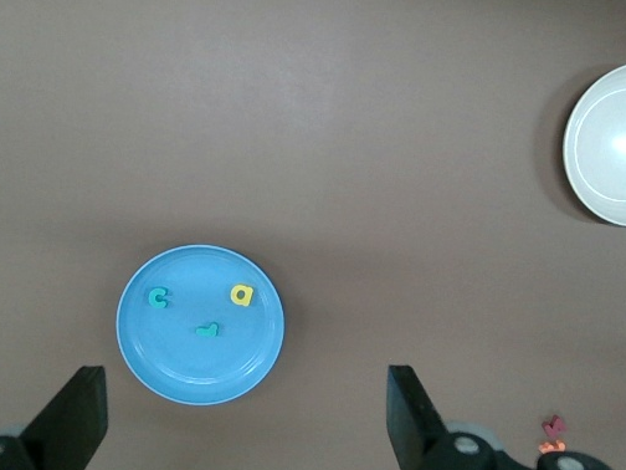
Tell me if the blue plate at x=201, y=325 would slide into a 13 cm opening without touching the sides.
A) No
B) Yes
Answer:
A) No
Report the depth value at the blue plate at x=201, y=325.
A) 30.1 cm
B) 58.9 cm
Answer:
B) 58.9 cm
